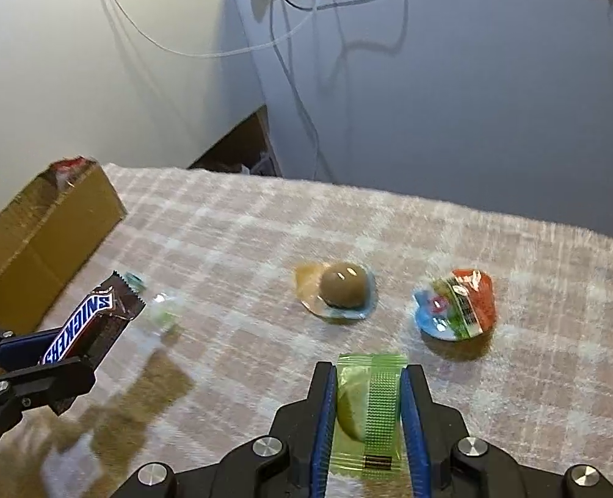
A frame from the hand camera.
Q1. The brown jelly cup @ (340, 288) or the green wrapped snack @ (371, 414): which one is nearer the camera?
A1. green wrapped snack

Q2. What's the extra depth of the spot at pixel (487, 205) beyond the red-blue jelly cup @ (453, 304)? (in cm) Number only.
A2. 49.8

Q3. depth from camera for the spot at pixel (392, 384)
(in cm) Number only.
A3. 11.7

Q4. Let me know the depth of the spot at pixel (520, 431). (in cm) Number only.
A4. 12.9

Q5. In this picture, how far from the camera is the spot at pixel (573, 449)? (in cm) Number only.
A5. 11.3

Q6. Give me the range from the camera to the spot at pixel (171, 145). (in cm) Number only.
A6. 62.8

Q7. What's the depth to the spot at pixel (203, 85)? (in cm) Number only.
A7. 64.6

